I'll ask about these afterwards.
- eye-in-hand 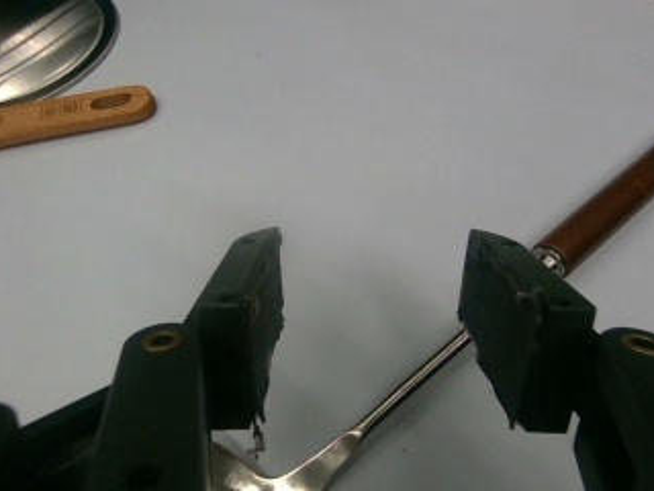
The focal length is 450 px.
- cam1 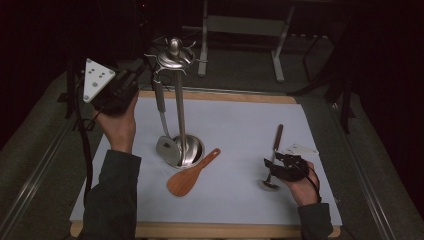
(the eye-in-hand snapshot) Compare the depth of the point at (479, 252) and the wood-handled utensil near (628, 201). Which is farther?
wood-handled utensil near (628, 201)
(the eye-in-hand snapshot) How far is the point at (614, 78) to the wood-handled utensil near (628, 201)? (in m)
0.108
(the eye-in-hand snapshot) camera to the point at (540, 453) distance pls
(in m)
0.149
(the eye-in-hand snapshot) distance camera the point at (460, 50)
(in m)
0.266
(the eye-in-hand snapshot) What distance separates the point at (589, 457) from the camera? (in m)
0.066
